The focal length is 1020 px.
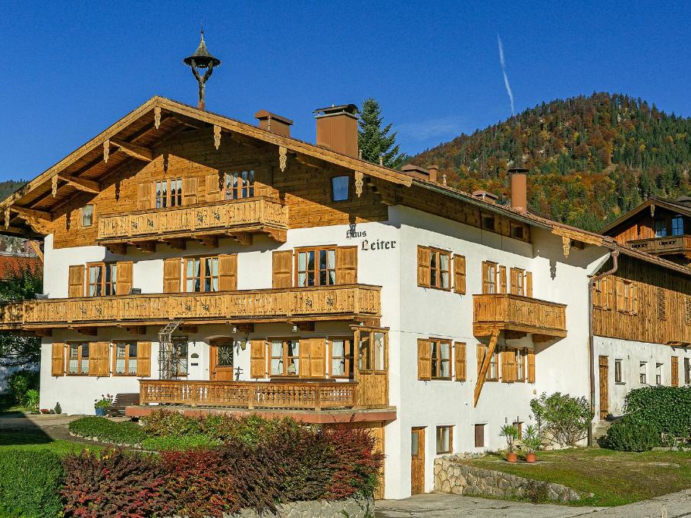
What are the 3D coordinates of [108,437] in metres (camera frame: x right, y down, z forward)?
(-6.83, 5.13, 29.38)

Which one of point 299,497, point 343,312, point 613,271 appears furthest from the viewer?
point 613,271

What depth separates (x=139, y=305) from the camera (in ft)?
111

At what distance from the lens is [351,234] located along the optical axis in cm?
3091

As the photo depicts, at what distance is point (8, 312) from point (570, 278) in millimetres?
20222

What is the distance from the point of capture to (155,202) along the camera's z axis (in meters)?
35.6

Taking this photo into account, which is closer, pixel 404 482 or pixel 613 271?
pixel 404 482

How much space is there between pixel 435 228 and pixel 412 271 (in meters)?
2.07

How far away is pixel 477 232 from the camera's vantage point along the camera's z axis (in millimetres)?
34175

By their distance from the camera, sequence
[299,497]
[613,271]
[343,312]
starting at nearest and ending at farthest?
1. [299,497]
2. [343,312]
3. [613,271]

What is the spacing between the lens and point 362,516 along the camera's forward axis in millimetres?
24268

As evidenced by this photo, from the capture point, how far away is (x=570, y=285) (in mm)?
36690

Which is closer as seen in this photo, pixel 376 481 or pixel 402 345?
pixel 376 481

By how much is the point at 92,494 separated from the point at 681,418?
22128 millimetres

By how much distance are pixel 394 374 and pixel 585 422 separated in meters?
9.66

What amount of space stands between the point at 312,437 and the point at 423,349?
795 cm

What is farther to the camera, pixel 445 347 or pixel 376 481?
pixel 445 347

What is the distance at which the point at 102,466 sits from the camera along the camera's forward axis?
1959 centimetres

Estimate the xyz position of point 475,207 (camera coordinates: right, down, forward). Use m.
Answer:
(4.36, -1.73, 34.21)

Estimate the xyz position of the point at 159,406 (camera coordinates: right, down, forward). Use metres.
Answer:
(-5.65, 4.48, 31.07)

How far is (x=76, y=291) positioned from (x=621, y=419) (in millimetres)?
20167

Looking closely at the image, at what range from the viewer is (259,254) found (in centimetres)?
3293

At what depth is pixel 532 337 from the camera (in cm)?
3675
